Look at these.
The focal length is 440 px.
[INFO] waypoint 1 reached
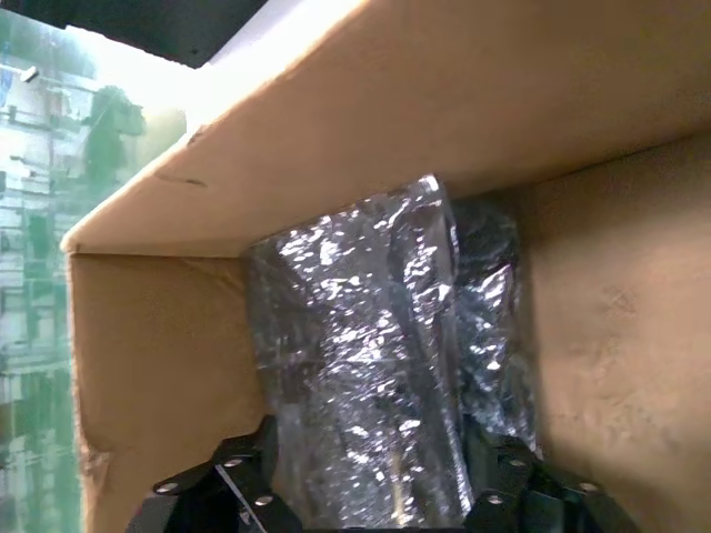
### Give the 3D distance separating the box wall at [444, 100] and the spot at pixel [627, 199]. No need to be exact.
12 cm.

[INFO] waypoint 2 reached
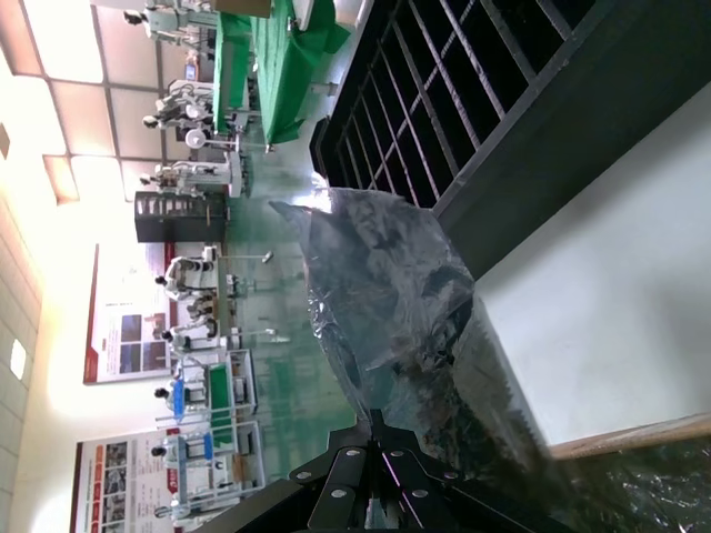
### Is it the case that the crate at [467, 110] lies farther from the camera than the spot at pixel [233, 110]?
Nope.

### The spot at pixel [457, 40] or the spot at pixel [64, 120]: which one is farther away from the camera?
The spot at pixel [64, 120].

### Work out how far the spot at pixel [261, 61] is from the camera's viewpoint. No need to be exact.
204 cm.

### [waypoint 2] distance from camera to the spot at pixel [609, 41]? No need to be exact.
29 cm.

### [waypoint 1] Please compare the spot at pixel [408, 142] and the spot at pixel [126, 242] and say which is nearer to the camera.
The spot at pixel [408, 142].

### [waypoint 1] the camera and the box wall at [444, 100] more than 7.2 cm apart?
Yep.

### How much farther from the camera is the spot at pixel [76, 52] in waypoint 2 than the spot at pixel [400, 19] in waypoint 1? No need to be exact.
596 cm.

